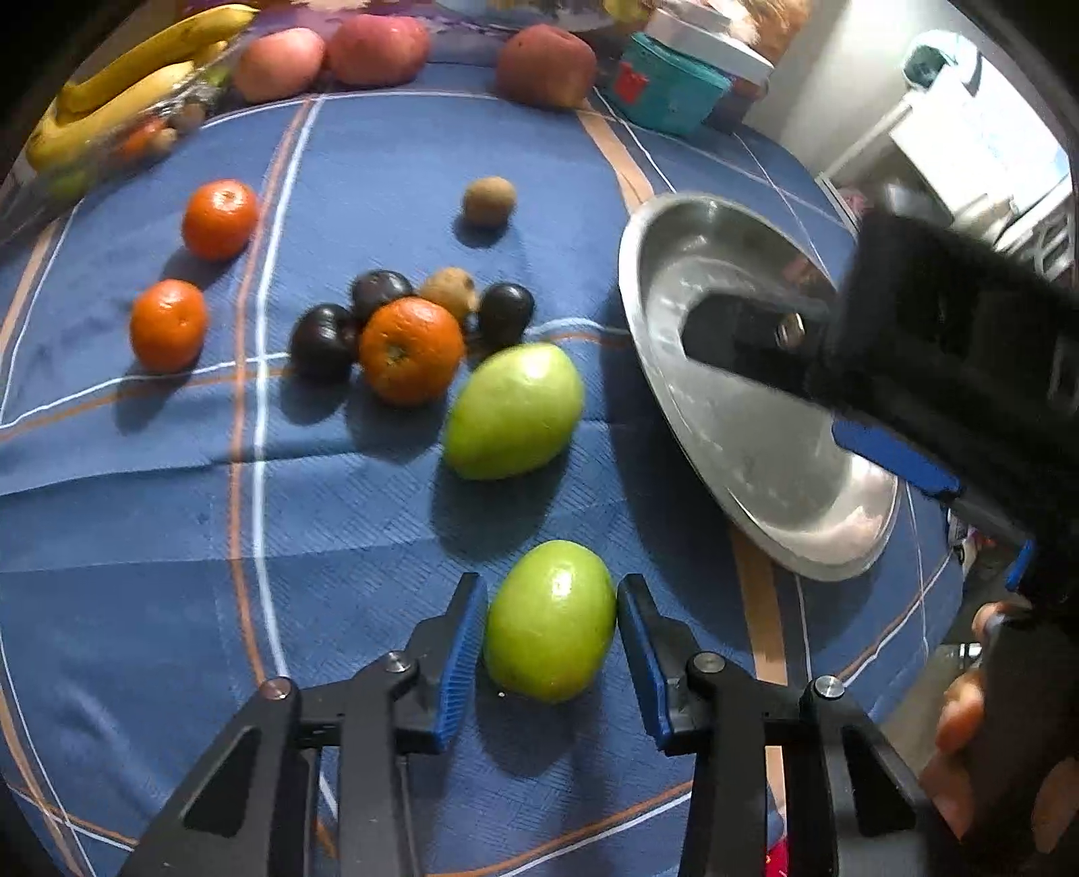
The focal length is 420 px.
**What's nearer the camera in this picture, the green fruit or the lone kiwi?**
the green fruit

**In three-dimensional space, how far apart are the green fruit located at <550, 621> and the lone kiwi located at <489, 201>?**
approx. 17.2 centimetres

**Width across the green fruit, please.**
approx. 3.5 centimetres

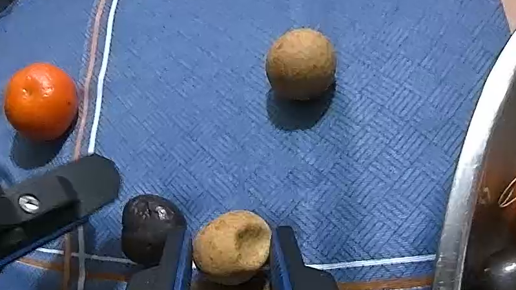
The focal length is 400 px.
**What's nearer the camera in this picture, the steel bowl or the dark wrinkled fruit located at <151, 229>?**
the steel bowl

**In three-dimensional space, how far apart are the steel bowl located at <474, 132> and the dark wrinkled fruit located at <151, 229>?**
approx. 10.9 centimetres

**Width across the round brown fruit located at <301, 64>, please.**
approx. 2.5 centimetres

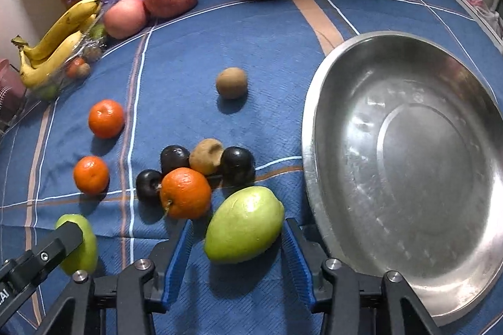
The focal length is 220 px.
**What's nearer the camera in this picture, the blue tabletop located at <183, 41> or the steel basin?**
the steel basin

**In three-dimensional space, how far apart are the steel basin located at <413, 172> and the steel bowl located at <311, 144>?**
approx. 9.4 centimetres

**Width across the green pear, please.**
approx. 3.8 centimetres

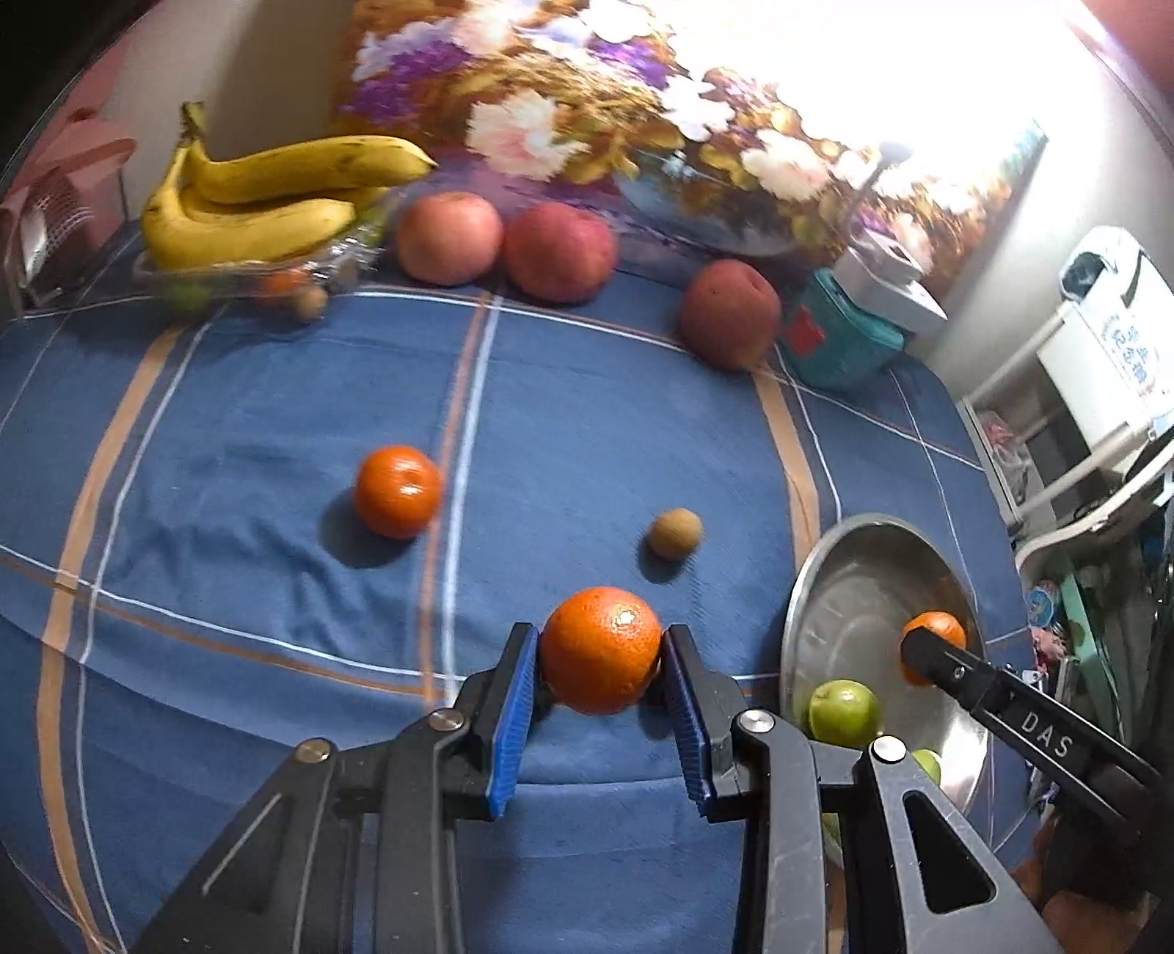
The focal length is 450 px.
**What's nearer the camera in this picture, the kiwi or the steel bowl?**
the kiwi

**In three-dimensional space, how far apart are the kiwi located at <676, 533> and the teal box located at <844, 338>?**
approx. 23.3 centimetres

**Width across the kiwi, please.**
approx. 2.4 centimetres

